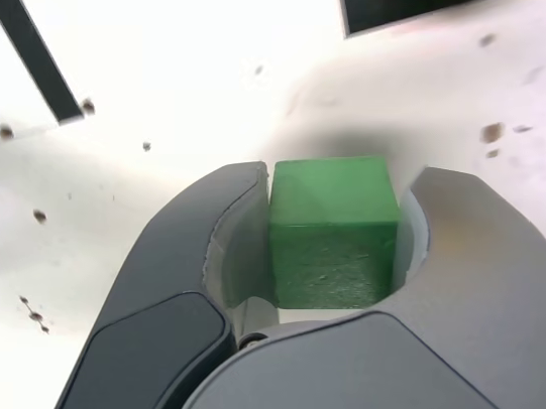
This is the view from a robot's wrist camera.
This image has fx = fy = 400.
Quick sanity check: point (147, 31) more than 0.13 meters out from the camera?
yes
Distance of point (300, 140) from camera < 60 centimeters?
yes
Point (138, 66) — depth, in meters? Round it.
about 0.23 meters
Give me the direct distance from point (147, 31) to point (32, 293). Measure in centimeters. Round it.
about 25 centimeters
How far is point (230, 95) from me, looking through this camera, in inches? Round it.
about 9 inches
